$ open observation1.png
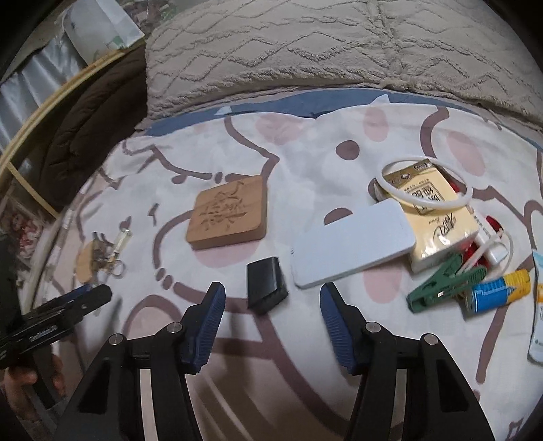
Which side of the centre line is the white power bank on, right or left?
Right
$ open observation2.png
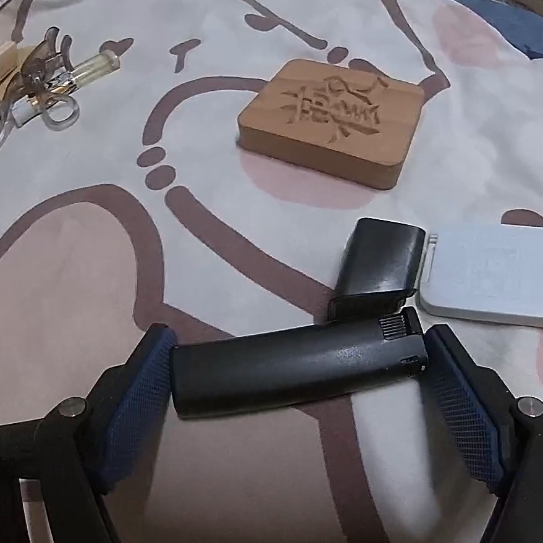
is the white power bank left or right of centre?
Right
